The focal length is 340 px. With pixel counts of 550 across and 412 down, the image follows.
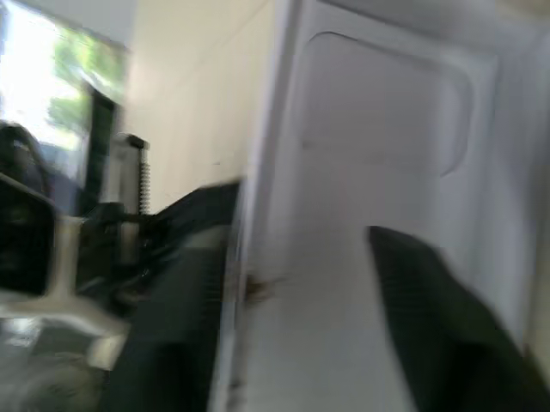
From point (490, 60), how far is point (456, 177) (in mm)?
40

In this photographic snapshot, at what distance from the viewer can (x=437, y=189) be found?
0.10 metres

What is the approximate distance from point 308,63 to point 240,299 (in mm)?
72

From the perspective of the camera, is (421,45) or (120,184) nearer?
(421,45)

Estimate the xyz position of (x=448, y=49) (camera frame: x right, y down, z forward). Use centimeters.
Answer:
(5.8, -5.1, 11.0)

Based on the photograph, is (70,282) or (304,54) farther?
(70,282)

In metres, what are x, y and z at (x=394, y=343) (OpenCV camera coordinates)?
(0.029, 0.032, 0.078)

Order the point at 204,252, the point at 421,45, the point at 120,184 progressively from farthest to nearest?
the point at 120,184, the point at 421,45, the point at 204,252

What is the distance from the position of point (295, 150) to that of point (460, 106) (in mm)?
59

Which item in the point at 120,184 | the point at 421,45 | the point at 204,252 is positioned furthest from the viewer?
the point at 120,184

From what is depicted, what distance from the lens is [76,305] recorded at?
15.3 cm

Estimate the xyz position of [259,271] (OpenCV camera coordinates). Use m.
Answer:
(-0.003, 0.018, 0.091)

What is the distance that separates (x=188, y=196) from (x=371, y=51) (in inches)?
3.53

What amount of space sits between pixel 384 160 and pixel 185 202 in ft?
0.28

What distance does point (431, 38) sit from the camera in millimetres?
108

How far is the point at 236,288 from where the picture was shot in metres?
0.09

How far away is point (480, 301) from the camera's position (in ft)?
0.22

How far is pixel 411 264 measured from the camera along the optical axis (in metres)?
0.07

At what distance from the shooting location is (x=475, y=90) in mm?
111

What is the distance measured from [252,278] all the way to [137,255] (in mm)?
81

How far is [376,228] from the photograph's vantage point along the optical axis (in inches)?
3.40

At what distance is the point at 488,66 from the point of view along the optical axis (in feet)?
0.36

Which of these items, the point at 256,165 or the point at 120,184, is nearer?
the point at 256,165
